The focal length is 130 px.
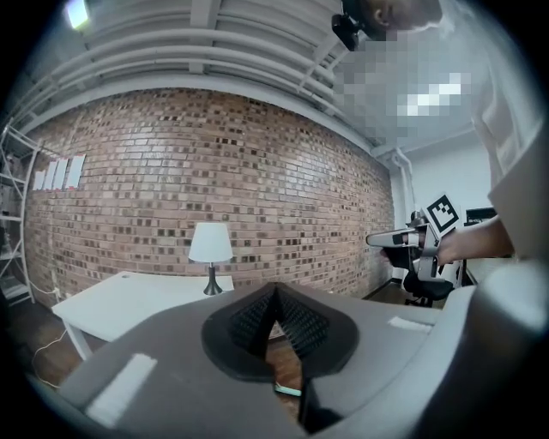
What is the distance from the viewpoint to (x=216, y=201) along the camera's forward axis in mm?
862

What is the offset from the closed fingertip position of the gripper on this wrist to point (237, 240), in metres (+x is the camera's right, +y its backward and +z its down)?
(-0.271, -0.794, 0.100)

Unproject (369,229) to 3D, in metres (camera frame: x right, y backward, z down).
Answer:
(1.370, -1.615, 0.146)

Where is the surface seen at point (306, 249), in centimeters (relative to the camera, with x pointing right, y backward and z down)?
(29.8, -113.9, 27.2)

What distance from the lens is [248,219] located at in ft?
3.102

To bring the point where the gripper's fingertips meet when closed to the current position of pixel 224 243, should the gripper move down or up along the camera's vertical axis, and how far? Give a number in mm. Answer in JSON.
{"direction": "down", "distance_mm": 63}

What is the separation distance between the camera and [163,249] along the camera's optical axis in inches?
27.50

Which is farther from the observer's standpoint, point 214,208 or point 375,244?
point 214,208

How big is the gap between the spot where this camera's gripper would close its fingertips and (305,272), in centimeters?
113.9

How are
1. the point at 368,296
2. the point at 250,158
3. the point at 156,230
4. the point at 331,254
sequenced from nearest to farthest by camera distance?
1. the point at 156,230
2. the point at 250,158
3. the point at 331,254
4. the point at 368,296

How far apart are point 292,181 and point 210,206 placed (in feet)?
2.309

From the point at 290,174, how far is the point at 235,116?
2.386 ft

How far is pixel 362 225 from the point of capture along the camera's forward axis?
153.9cm

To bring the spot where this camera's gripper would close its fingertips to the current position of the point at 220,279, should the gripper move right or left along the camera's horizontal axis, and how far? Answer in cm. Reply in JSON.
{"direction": "left", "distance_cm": 36.0}

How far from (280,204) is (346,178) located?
1.005m

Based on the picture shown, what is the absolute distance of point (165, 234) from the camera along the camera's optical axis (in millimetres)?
714

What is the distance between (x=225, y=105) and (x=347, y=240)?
1.897 metres

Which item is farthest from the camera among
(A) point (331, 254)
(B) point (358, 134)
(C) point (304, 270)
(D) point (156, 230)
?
(B) point (358, 134)

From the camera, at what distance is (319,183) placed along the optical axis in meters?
1.252

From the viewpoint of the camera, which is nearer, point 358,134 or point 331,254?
point 331,254

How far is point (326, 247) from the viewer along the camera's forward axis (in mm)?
1239

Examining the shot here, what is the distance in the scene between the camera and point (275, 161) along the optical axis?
1066 mm

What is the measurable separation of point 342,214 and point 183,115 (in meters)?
1.835

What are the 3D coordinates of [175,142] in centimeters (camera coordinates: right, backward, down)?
(-73.7, -74.8, -57.4)

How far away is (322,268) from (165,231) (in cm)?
136.7

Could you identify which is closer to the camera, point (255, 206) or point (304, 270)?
point (255, 206)

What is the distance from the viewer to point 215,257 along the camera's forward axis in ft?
1.726
